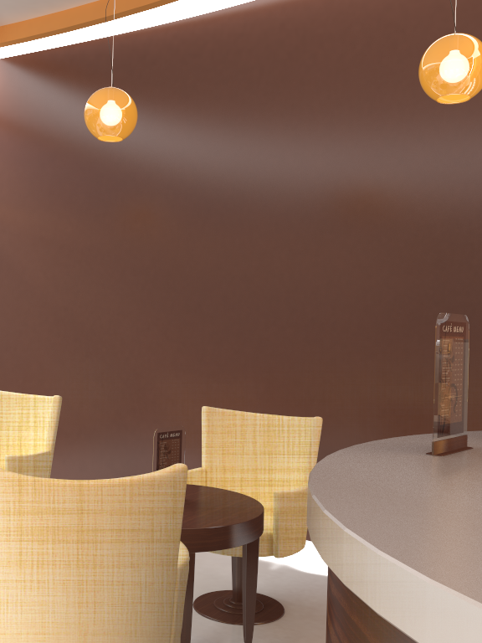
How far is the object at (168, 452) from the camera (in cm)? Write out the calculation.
Edge pixels: (157, 428), (157, 470)
Real span ≈ 18.6 cm
Span in the image = 470 - 428 = 42 px
Focal length ≈ 740 px
Depth = focal length · real span / span in the image = 740 · 18.6 / 42 = 327.7 cm
